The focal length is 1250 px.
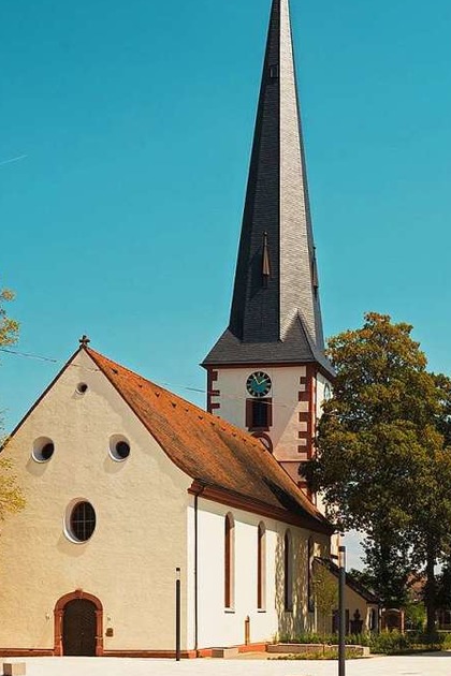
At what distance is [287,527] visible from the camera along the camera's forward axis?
58629mm

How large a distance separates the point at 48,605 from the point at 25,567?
70.9 inches

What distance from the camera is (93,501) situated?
46.7 meters

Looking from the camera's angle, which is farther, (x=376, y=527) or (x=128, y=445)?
(x=376, y=527)

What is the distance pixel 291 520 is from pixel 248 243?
1730 cm

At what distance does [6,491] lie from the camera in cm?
4567

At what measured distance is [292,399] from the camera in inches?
2585

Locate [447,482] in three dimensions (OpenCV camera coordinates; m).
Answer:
(10.01, 6.52, 56.24)

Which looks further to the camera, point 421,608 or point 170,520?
point 421,608

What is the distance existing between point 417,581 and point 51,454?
934 inches

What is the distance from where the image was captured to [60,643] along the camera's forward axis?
46379 millimetres

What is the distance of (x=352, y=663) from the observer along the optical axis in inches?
1572

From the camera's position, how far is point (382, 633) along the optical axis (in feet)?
178

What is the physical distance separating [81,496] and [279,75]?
105ft

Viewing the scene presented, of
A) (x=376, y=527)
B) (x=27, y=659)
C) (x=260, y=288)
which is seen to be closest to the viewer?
(x=27, y=659)

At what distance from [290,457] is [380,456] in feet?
30.5

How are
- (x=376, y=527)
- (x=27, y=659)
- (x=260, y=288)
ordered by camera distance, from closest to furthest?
(x=27, y=659) < (x=376, y=527) < (x=260, y=288)

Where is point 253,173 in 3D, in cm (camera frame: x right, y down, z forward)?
(158, -914, 6939)

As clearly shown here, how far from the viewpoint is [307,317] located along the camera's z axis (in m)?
67.7

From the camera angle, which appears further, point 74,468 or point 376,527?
point 376,527

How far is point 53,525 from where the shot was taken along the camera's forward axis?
47093 mm

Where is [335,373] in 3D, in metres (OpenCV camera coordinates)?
(5.85, 1.91, 66.30)

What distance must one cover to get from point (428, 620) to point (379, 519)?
7.28 m
